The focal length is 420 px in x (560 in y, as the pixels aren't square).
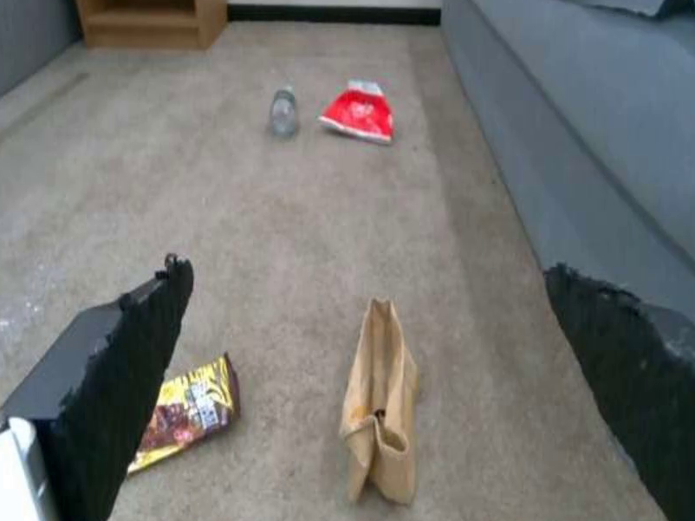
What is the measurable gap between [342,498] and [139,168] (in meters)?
0.683

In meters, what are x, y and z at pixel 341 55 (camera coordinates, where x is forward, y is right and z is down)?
(1.388, -0.022, -0.498)

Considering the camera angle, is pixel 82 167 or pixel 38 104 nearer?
pixel 82 167

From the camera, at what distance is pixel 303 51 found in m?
1.410

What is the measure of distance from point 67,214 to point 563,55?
80.1 cm

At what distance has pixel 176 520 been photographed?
38.8cm

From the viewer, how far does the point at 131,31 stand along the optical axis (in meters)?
1.390

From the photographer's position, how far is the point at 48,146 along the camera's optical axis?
0.911 meters

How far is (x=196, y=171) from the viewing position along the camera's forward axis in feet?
2.787

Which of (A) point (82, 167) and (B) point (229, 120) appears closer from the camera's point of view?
(A) point (82, 167)

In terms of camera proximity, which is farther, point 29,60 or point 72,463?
point 29,60

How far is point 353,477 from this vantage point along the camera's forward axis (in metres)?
0.392

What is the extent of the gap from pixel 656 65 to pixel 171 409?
0.537 metres

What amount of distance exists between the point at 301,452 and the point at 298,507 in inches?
1.84

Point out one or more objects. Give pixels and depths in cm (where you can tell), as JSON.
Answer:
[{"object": "snack wrapper", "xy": [193, 408], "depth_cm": 46.0}, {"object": "paper bag", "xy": [379, 404]}]

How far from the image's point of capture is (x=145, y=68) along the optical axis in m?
1.272

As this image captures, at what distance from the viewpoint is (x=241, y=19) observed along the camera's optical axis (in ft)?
5.500

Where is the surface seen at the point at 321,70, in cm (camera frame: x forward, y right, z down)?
(127.8, -7.7, -42.4)
